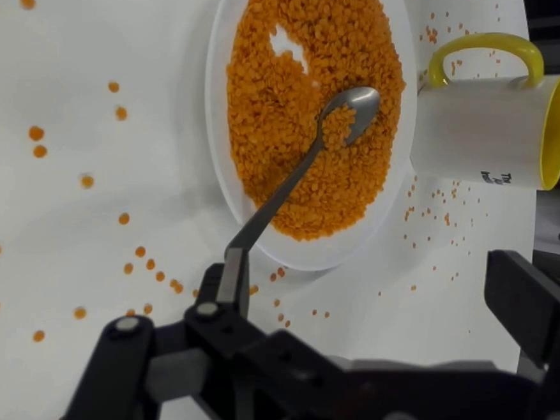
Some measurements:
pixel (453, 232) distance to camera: 44.6 centimeters
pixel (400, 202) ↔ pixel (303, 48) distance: 16.5 centimeters
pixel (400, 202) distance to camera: 35.1 centimeters
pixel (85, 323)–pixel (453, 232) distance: 37.4 centimeters
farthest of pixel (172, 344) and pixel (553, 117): pixel (553, 117)
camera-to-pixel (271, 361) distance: 8.9 centimeters
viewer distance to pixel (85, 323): 17.2 centimeters
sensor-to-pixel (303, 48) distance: 23.4 centimeters
